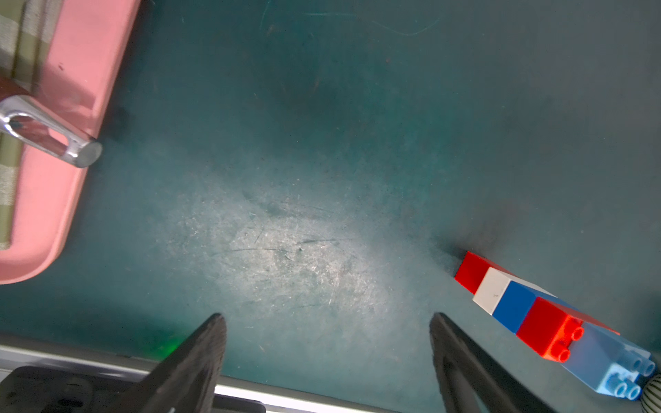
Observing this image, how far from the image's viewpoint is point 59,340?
0.568ft

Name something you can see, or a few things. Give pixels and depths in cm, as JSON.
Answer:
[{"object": "tray", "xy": [72, 89], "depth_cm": 13.5}]

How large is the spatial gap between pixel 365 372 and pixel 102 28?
1.081 feet

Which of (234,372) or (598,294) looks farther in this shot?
(598,294)

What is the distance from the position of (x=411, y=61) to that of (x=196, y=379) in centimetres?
21.8

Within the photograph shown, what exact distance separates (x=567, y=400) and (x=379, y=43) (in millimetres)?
519

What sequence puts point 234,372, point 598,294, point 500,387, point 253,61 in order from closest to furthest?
point 500,387 → point 253,61 → point 234,372 → point 598,294

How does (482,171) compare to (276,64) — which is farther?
(482,171)

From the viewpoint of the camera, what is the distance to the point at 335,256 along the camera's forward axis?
20.4 centimetres

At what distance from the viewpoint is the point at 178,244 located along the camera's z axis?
0.174m

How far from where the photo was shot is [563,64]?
207 millimetres

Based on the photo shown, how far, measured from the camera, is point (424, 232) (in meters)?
0.217

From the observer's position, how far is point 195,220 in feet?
0.567

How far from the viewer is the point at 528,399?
0.057 metres

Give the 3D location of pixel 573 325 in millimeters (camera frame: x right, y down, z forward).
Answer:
(156, 74, 146)

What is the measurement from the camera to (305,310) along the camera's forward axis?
0.210m

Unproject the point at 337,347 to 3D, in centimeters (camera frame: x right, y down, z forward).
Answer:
(1.0, 13.5, 22.7)

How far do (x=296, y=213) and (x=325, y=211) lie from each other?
2.4 centimetres
